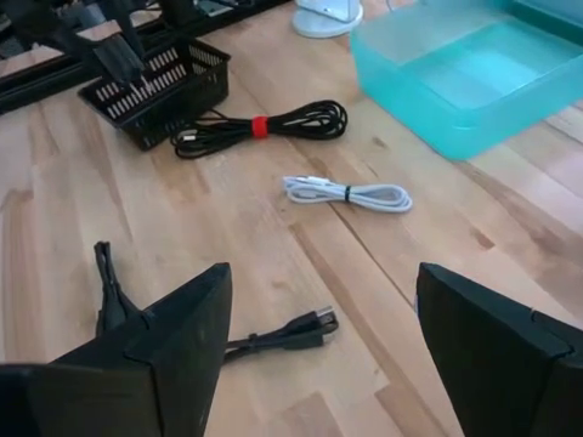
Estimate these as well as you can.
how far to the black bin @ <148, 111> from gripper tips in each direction You'd move 7 inches to the left, 1 inch up and 14 inches forward.
